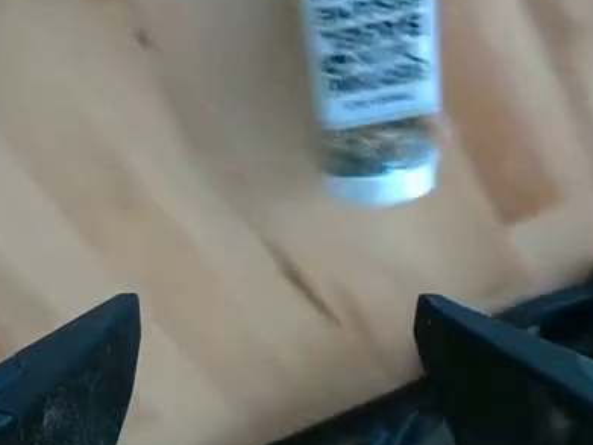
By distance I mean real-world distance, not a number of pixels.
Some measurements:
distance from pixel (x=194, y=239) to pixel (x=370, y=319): 104 mm
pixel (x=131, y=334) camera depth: 95 mm
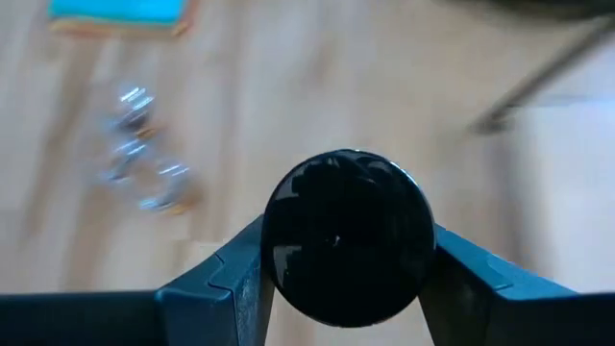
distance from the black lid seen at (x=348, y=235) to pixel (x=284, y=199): 18 mm
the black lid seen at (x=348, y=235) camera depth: 78 mm
